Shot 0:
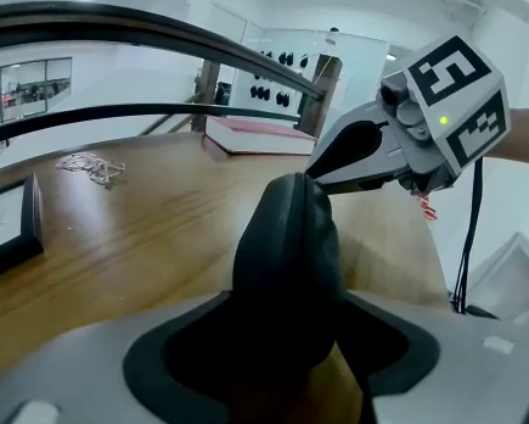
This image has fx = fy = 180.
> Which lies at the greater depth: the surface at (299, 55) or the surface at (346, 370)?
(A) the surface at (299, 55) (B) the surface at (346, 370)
(A) the surface at (299, 55)
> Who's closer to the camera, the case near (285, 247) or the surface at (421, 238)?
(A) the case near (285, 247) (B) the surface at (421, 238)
(A) the case near (285, 247)
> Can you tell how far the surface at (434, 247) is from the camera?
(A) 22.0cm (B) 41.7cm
(A) 22.0cm
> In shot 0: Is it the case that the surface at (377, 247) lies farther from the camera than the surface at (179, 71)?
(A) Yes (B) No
(B) No
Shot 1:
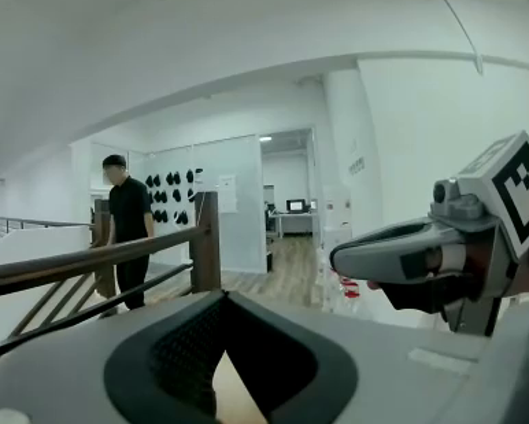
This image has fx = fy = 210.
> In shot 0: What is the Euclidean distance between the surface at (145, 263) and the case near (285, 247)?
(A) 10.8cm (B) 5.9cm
(A) 10.8cm
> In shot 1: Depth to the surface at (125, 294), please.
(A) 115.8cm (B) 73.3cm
(B) 73.3cm
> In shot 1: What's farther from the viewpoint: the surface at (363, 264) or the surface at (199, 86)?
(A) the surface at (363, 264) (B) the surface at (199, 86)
(B) the surface at (199, 86)
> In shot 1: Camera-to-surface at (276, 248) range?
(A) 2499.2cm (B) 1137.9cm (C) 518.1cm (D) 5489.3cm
(C) 518.1cm
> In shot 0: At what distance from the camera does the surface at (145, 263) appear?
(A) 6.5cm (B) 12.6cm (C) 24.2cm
(B) 12.6cm
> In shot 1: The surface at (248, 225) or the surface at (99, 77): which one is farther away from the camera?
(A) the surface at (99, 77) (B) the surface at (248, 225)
(B) the surface at (248, 225)
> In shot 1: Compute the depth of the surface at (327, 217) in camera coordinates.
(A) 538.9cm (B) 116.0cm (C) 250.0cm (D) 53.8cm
(C) 250.0cm
